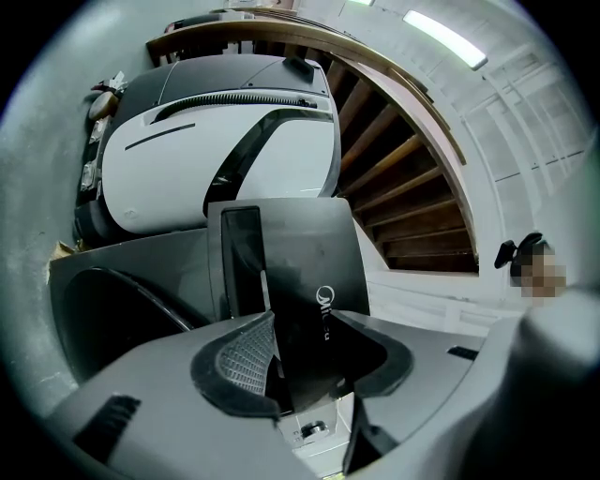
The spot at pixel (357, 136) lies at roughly 101 centimetres from the camera.
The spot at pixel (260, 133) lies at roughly 33 centimetres from the camera.
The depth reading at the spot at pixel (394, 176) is 106 centimetres.
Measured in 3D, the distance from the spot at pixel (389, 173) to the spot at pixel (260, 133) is 128 centimetres.
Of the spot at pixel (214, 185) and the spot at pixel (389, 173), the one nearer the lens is the spot at pixel (214, 185).
